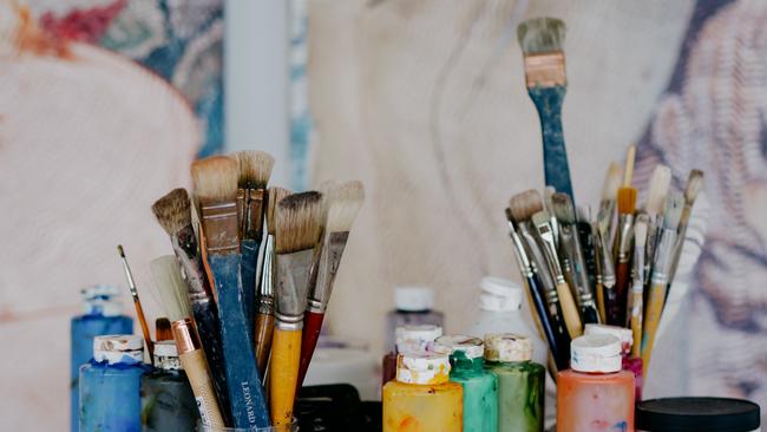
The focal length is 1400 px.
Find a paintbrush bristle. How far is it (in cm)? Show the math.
Location: (170, 287)
Edges: (161, 256), (181, 319)
Size in the image = sqrt((181 - 161)^2 + (319 - 256)^2) = 66 px
True size ≈ 4.9 cm
Depth = focal length * true size / size in the image = 1400 * 4.9 / 66 = 103.9 cm
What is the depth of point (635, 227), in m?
1.117
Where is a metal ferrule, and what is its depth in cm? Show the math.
Location: (293, 287)
Edges: (287, 328), (297, 252)
Size in the image = sqrt((297 - 287)^2 + (328 - 252)^2) = 77 px
True size ≈ 5.6 cm
Depth = focal length * true size / size in the image = 1400 * 5.6 / 77 = 101.8 cm
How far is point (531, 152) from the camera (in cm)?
136.2
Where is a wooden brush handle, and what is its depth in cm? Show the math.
Location: (283, 374)
Edges: (280, 425), (287, 331)
Size in the image = sqrt((287 - 280)^2 + (425 - 331)^2) = 94 px
True size ≈ 7.0 cm
Depth = focal length * true size / size in the image = 1400 * 7.0 / 94 = 104.3 cm
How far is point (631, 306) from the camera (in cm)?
113.5
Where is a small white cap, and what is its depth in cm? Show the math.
Location: (596, 353)
Edges: (570, 353), (620, 353)
Size in the image = 620 - 570 = 50 px
True size ≈ 3.6 cm
Depth = focal length * true size / size in the image = 1400 * 3.6 / 50 = 100.8 cm
